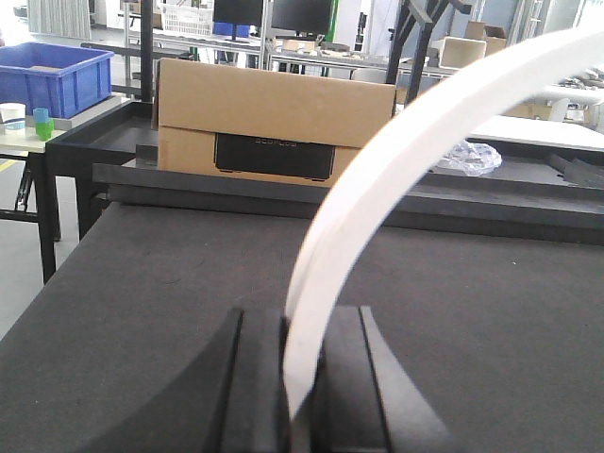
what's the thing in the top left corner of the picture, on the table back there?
a blue plastic bin
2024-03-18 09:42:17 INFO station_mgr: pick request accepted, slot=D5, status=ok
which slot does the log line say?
the log line says the slot is D5.
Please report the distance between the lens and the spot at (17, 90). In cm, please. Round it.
130 cm
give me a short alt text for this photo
a curved white object held up by a gripper over a dark tabletop, with a cluttered workspace behind it.
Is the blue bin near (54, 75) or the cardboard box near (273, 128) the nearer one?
The cardboard box
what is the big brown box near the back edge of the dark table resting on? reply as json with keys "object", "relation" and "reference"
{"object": "cardboard box", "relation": "on", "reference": "black surface behind the dark table"}
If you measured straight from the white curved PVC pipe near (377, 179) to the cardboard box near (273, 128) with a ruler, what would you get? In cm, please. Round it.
82 cm
